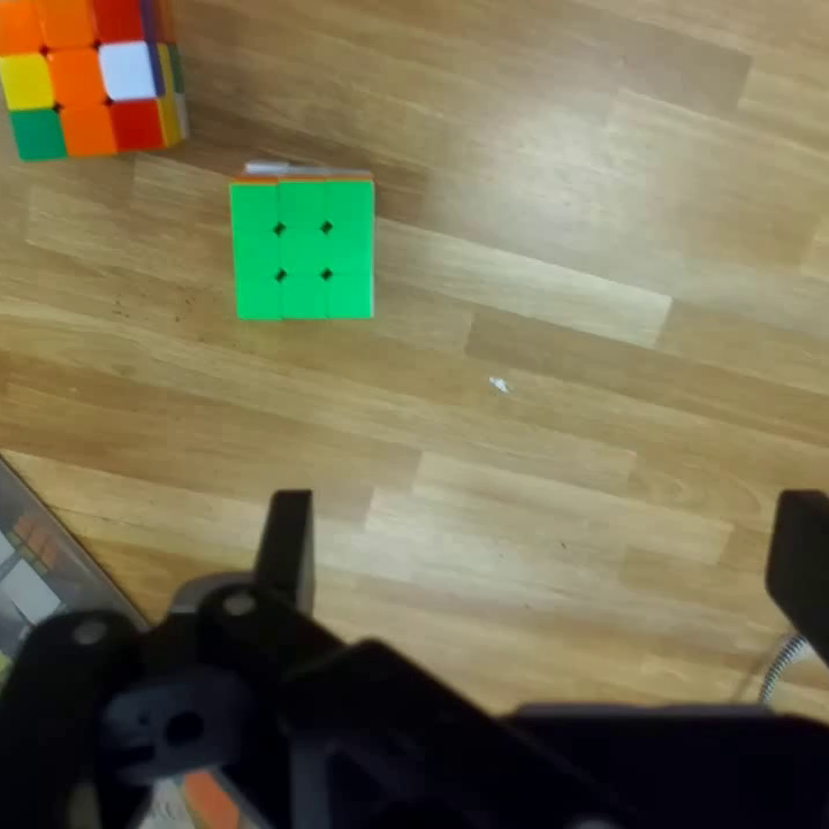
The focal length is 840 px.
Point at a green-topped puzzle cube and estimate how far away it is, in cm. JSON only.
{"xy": [298, 208], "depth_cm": 33.3}
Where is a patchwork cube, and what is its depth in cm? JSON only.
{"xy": [89, 61], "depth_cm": 30.7}
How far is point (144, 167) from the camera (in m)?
0.382
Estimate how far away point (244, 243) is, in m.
0.337
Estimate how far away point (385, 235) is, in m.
0.397
